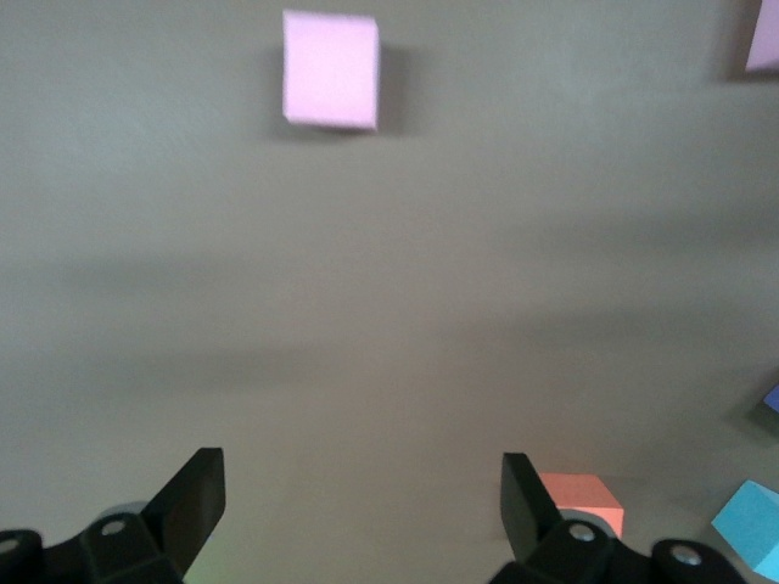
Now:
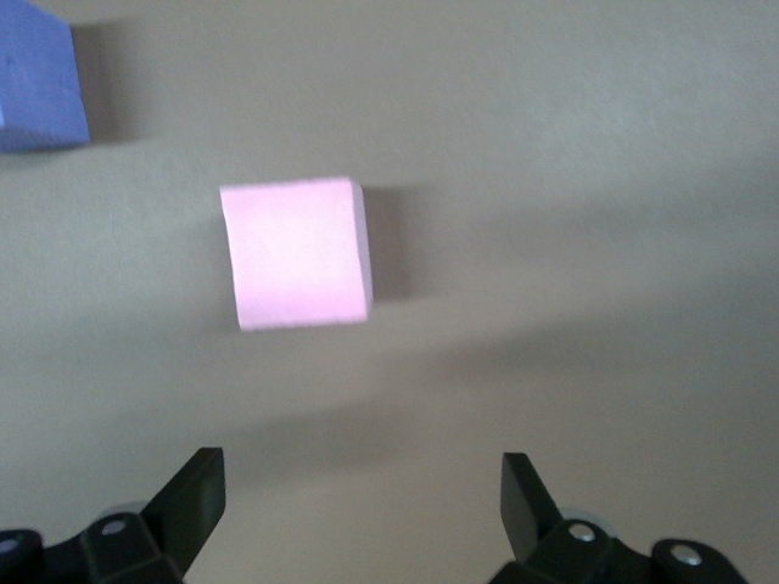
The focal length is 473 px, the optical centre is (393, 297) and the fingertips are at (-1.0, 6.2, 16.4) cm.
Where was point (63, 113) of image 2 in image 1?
out of view
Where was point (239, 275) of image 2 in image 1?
[289, 78]
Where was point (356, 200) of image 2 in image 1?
[377, 38]
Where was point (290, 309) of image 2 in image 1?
[321, 109]
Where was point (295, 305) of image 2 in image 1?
[324, 107]
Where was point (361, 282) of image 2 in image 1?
[371, 97]
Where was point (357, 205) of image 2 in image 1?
[377, 43]
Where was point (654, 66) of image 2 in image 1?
out of view
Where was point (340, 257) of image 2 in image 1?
[360, 76]
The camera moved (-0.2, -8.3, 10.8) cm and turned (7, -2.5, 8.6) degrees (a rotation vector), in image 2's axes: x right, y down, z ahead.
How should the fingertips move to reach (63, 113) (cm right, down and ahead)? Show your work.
Match in image 1: out of view, so can't triangulate
Depth by eye ~ 24.1 cm
Right of the camera ~ -17.0 cm
Down from the camera ~ -9.5 cm
From the fingertips = (right, down, depth) - fingertips = (-17.0, -9.5, 24.1) - (-1.0, 6.2, 16.4) = (-16.0, -15.7, 7.7) cm
Between the fingers? no
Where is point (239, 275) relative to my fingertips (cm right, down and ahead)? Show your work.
Match in image 1: (289, 78)
Lens distortion: small
With the camera's turn undone = (289, 78) rotated by (-7, 2.5, -8.6) degrees = (289, 161)
Disparity in y = 161 - 275 = -114 px
Pixels from centre = 161 - 297 = -136 px
Depth = (focal length * move down - pixels from centre * move ahead) / disparity = (473 * (-8.3) - (-136) * 10.8) / (-114) = (-3925.9 - (-1468.8)) / (-114) = -2457.1 / (-114) = 21.6 cm
Right of the camera = (x - centre x) * depth / focal length = (239 - 393) * 21.6 / 473 = -7.0 cm
Down from the camera = (y - centre y) * depth / focal length = (275 - 297) * 21.6 / 473 = -1.0 cm
From the fingertips = (right, down, depth) - fingertips = (-7.0, -1.0, 21.6) - (-1.0, 6.2, 16.4) = (-6.0, -7.2, 5.2) cm
Between the fingers? no
